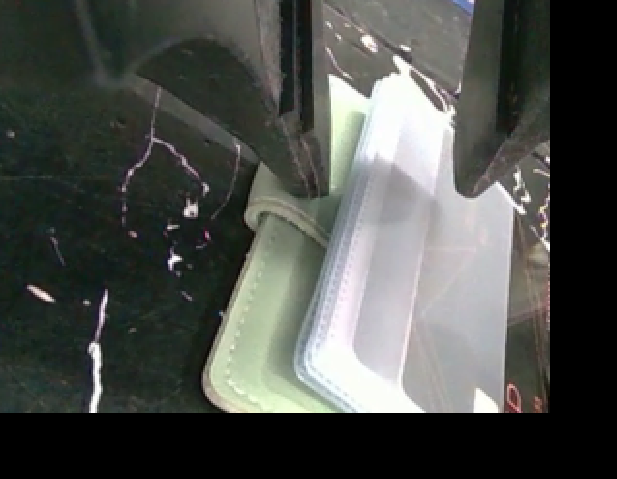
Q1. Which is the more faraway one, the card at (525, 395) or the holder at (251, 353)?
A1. The card is the more distant one.

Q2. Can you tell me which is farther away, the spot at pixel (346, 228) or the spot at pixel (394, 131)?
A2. That would be the spot at pixel (394, 131).

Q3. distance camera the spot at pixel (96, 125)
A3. I'd say 138 millimeters.

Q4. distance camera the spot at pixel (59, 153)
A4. Maybe 129 millimeters.

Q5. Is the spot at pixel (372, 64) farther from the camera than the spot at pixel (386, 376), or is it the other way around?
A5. The spot at pixel (372, 64) is further away.

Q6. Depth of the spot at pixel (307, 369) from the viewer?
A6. Looks like 116 millimeters.

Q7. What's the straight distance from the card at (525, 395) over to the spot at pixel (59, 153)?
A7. Straight line: 113 millimeters.

